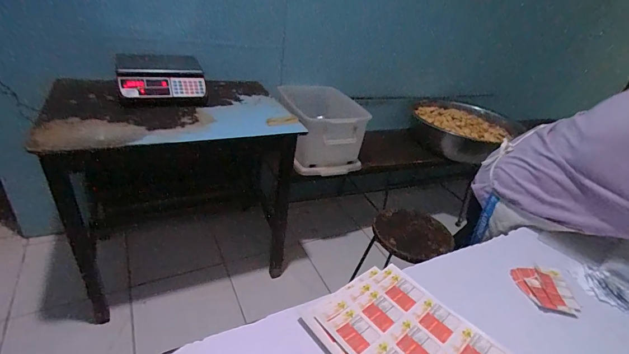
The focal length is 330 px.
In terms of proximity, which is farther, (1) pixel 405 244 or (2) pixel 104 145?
(1) pixel 405 244

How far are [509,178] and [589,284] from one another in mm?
301

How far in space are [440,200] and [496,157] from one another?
123.8 cm

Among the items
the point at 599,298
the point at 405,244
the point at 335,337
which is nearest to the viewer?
the point at 335,337

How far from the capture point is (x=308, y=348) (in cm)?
51.2

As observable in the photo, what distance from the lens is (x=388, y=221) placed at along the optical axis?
1211 mm

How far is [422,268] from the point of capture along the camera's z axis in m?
0.707

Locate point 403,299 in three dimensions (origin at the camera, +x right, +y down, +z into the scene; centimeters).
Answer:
(16.4, 22.7, 61.6)

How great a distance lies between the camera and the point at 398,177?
1.998 m

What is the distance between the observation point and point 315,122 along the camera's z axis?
1392 millimetres

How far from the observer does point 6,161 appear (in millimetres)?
1498

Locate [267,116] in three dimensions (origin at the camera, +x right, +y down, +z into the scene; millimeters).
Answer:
(-184, -236, 1296)

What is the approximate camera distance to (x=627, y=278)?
70.6cm

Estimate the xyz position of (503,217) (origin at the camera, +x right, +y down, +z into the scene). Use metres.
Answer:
(0.514, 0.110, 0.903)

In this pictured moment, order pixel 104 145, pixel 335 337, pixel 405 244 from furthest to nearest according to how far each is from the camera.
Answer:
pixel 405 244
pixel 104 145
pixel 335 337

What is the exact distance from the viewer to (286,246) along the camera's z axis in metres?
1.868

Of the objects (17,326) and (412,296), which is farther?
(17,326)

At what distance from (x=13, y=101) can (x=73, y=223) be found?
0.552 metres

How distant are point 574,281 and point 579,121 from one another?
1.297ft

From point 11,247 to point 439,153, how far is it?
2145 mm

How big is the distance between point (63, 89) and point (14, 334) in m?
0.919

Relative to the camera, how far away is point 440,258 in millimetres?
722
